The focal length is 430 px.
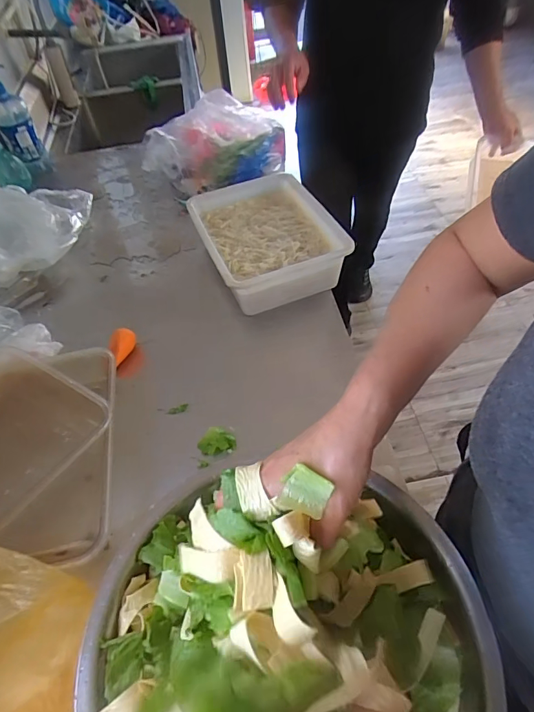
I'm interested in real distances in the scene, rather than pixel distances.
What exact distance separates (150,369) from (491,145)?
1124 mm

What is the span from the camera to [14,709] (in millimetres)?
460

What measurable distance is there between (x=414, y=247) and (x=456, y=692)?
1.91 m

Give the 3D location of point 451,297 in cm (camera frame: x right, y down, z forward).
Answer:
(14.8, -4.7, 34.5)

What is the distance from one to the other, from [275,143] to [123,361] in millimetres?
631

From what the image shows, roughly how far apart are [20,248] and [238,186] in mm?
467

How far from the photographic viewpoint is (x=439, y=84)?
79.17 inches

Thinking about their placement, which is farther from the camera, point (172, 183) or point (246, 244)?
point (172, 183)

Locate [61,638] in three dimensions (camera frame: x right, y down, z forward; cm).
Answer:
(-24.2, 33.2, 50.7)

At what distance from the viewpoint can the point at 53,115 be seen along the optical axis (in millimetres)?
1343

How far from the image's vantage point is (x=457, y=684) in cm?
38.8

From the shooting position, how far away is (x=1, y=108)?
1034 millimetres

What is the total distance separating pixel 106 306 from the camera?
2.802 ft

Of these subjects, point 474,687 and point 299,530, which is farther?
point 474,687

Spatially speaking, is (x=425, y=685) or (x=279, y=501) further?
(x=425, y=685)

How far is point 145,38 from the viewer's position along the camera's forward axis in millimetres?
1512

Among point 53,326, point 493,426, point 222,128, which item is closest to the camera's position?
point 493,426

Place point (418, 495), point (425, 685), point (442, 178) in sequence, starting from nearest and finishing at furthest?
point (425, 685) < point (418, 495) < point (442, 178)

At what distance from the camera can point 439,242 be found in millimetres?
370

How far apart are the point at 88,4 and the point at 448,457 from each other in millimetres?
1750

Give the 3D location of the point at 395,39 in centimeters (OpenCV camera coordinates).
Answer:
(34.3, -84.8, 115.1)

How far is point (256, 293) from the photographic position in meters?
0.79

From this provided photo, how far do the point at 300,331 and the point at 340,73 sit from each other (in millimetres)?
696
